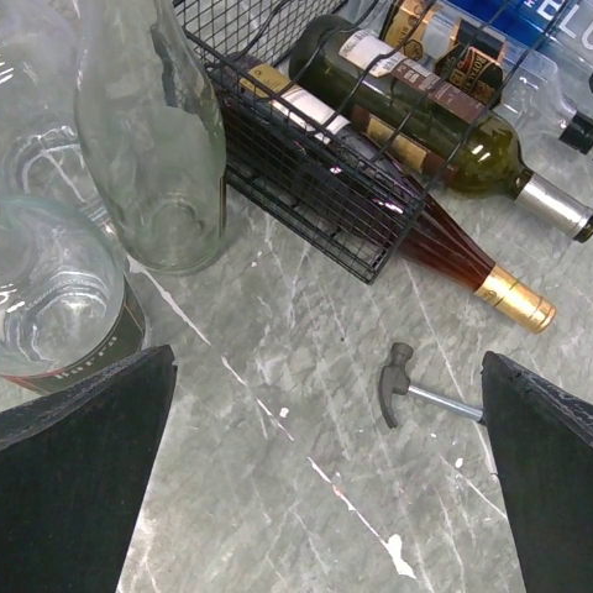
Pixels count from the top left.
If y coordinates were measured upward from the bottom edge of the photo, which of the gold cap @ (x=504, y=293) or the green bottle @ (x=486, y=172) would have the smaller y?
the gold cap
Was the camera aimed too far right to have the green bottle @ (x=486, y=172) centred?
no
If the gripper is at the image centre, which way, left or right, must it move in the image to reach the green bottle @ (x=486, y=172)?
right
